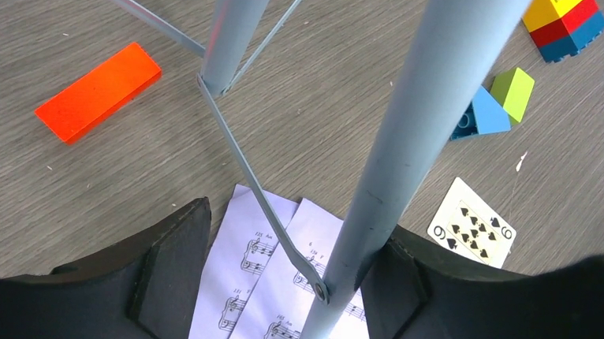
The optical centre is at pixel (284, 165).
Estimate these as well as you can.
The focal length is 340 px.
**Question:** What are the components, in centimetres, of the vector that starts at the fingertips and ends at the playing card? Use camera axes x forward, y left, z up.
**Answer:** (16.0, -17.2, -4.0)

